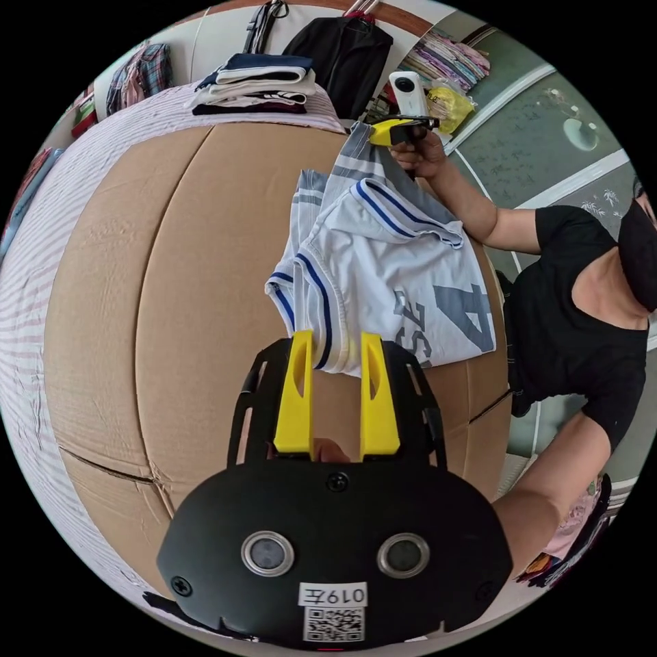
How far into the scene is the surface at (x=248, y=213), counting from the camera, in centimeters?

About 29.3 centimeters

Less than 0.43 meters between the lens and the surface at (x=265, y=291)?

Yes

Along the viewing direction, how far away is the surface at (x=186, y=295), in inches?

About 9.5 inches

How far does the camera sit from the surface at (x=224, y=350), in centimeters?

About 25.0 centimeters

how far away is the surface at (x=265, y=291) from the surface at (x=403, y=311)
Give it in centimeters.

About 24.0 centimeters

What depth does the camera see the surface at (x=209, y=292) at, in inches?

About 10.0 inches

